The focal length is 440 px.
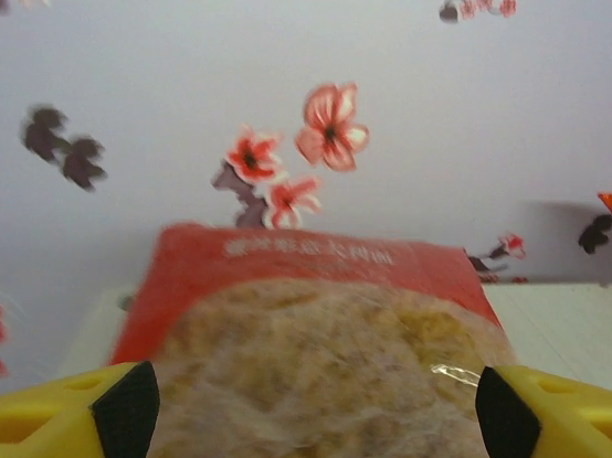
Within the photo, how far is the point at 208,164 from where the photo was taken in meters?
0.34

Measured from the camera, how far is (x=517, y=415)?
0.236 feet

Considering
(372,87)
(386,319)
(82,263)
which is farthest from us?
(82,263)

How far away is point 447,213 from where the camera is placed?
382mm

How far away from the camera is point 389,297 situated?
16.7 centimetres

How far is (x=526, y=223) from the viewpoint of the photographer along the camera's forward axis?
39.3 cm

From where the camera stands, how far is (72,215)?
34.8 centimetres

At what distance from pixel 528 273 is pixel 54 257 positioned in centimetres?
43.0

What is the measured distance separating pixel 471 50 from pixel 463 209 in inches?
5.20

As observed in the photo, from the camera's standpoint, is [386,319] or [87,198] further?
[87,198]

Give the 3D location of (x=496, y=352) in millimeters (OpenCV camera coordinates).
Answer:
(70, 46, 158)

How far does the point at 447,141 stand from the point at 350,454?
0.29m

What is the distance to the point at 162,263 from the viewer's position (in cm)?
20.2

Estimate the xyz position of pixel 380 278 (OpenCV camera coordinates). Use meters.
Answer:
(0.030, 0.020, 0.177)

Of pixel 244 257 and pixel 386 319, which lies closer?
pixel 386 319

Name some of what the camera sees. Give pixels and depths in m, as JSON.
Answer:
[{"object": "white board", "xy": [579, 329], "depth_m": 0.235}, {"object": "red bag", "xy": [314, 333], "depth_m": 0.150}]

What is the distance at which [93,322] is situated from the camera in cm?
21.9

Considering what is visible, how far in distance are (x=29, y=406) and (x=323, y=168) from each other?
29.8 cm
